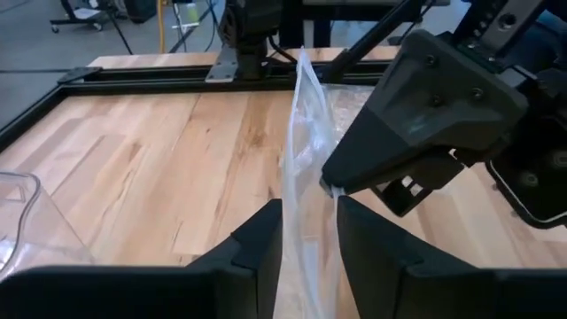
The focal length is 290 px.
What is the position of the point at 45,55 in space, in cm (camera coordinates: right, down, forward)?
(-253.5, -112.7, 299.8)

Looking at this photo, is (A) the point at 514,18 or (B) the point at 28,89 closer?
(A) the point at 514,18

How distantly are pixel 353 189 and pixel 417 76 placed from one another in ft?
0.205

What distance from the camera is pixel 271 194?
0.342 m

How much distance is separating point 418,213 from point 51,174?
47.6 centimetres

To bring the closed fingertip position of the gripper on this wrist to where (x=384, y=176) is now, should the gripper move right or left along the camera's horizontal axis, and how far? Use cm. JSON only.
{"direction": "right", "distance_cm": 3.5}

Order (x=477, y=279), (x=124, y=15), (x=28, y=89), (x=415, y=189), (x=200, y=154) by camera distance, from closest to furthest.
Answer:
(x=477, y=279) → (x=415, y=189) → (x=200, y=154) → (x=28, y=89) → (x=124, y=15)

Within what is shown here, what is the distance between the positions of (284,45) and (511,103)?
0.815 metres

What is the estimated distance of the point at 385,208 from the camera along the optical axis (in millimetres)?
316

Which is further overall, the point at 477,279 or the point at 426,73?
the point at 426,73

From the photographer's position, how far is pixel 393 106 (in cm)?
13.1

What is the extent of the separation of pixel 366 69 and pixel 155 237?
1.438 ft

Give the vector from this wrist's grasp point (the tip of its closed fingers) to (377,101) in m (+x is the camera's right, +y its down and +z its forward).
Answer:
(0.032, -0.047, 0.022)

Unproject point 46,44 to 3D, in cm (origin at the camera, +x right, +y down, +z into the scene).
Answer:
(-274.3, -134.6, 325.7)

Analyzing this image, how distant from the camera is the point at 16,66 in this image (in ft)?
9.268

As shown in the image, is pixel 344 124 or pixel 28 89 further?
pixel 28 89

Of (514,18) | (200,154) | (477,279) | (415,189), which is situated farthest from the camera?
(200,154)

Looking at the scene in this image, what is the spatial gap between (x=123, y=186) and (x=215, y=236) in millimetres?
155

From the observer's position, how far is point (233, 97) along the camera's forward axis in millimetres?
513

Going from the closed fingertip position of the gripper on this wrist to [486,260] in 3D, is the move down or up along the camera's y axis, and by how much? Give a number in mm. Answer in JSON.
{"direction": "down", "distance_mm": 73}

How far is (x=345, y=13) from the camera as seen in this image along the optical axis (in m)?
0.773

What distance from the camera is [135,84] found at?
53.8 cm

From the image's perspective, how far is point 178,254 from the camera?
0.290 meters

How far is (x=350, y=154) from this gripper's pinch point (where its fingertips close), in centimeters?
3.2

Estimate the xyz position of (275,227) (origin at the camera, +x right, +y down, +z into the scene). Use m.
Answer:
(-0.003, 0.018, 0.078)

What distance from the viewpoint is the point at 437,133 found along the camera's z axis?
4.79 inches

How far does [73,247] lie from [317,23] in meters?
0.780
